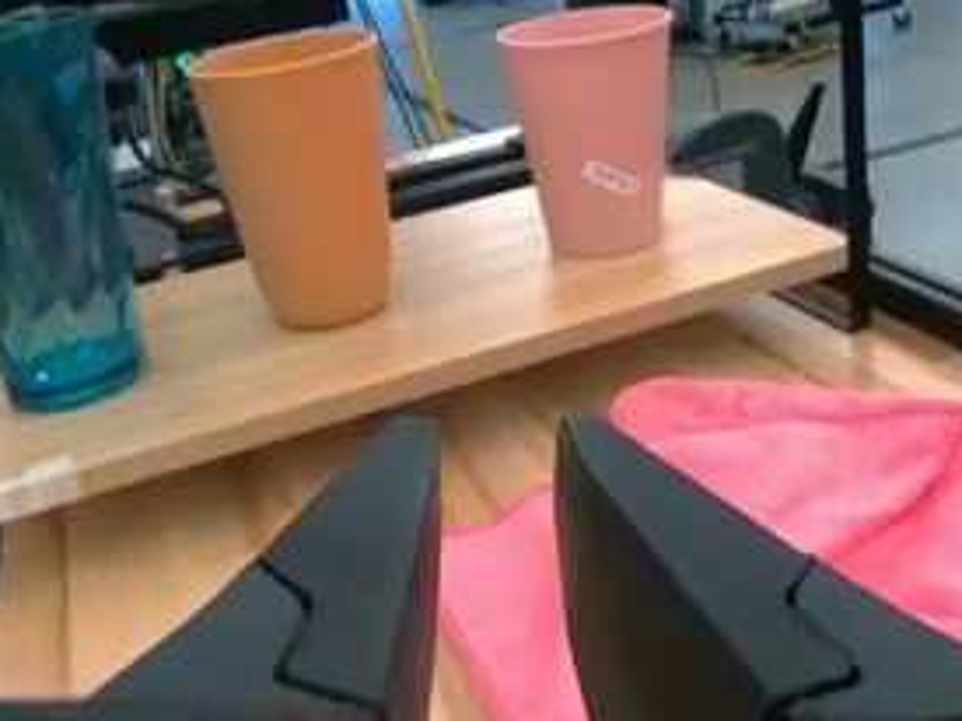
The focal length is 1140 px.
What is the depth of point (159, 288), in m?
0.61
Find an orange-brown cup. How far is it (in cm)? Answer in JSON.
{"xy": [292, 85], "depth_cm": 46.9}
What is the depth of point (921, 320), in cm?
51.8
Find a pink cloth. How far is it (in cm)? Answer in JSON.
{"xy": [953, 505], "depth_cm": 38.0}
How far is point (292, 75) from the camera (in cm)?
46.6
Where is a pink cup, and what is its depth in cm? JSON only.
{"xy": [589, 54], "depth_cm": 50.9}
